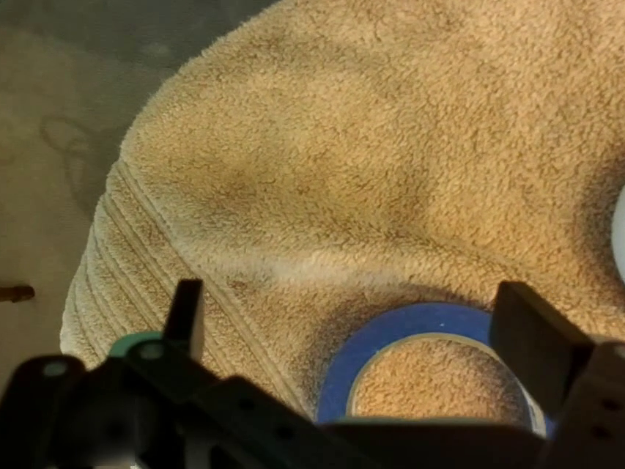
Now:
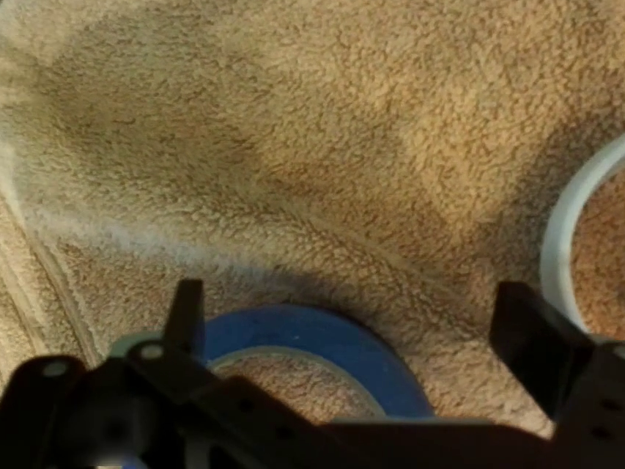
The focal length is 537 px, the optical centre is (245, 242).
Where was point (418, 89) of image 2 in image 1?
[496, 130]
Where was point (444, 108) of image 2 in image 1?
[517, 143]
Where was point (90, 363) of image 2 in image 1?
[266, 369]
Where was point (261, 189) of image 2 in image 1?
[386, 219]
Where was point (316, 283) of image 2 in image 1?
[445, 284]
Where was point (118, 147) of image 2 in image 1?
[270, 202]
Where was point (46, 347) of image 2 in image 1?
[227, 362]
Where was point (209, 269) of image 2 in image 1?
[354, 284]
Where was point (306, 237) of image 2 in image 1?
[433, 251]
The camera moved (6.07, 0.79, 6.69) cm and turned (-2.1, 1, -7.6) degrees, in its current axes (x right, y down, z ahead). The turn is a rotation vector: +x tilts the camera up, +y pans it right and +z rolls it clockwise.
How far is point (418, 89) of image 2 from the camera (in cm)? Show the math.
Same point in image 1: (496, 130)
Lens distortion: small
With the camera's turn undone = (496, 130) rotated by (2.1, -1, 7.6) degrees = (500, 144)
Disparity in x = 500 - 418 = 82 px
Pixels from centre = 500 - 245 = 255 px
Depth = (focal length * move right - pixels from centre * move ahead) / disparity = (537 * 6.07 - 255 * 6.69) / 82 = (3259.59 - 1705.95) / 82 = 1553.64 / 82 = 18.9 cm
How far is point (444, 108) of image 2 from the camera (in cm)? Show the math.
Same point in image 1: (517, 143)
Lens distortion: small
With the camera's turn undone = (517, 143) rotated by (2.1, -1, 7.6) degrees = (519, 160)
Disparity in x = 519 - 444 = 75 px
Pixels from centre = 519 - 245 = 274 px
Depth = (focal length * move right - pixels from centre * move ahead) / disparity = (537 * 6.07 - 274 * 6.69) / 75 = (3259.59 - 1833.06) / 75 = 1426.53 / 75 = 19.0 cm
